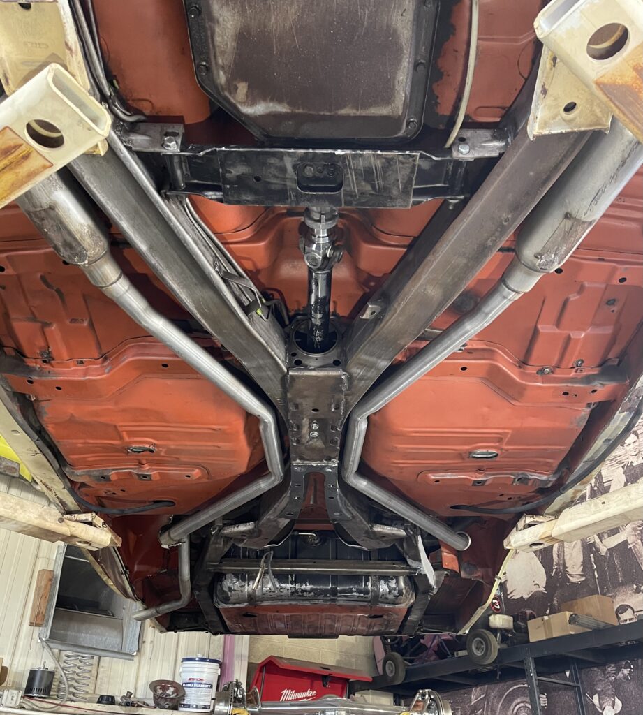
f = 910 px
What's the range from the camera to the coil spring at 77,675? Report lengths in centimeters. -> Approximately 460.2 cm
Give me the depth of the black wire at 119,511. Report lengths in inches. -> Approximately 120.3 in
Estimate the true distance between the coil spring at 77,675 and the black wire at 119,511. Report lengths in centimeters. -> Approximately 197.4 cm
